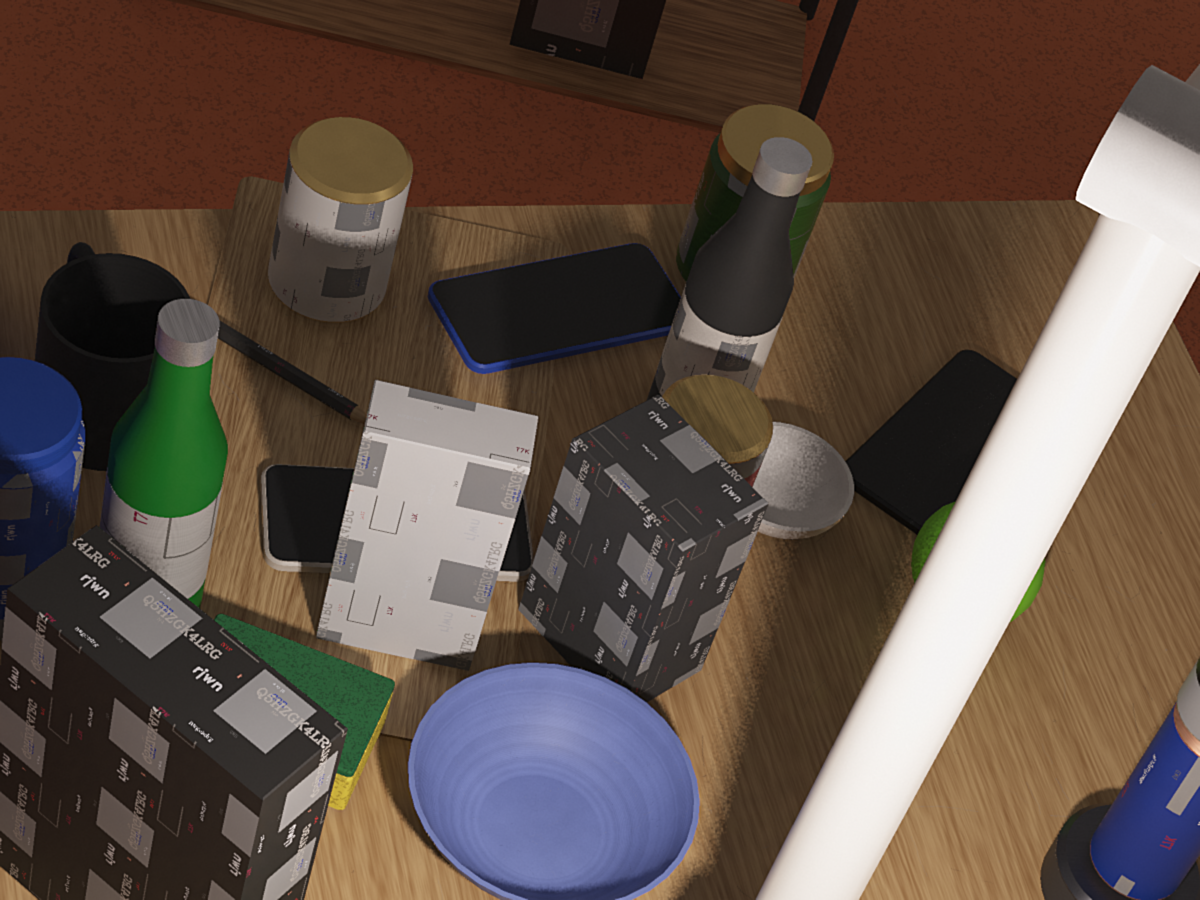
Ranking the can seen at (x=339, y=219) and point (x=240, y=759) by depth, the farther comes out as the can seen at (x=339, y=219).
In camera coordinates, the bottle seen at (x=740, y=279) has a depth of 1.6 m.
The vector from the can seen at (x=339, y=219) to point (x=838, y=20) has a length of 1.5 m.
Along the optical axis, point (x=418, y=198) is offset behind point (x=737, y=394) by 1.4 m.
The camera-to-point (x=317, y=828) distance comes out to 1.3 m.
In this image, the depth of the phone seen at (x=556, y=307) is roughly 1.7 m.
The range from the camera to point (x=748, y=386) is 1.6 m.
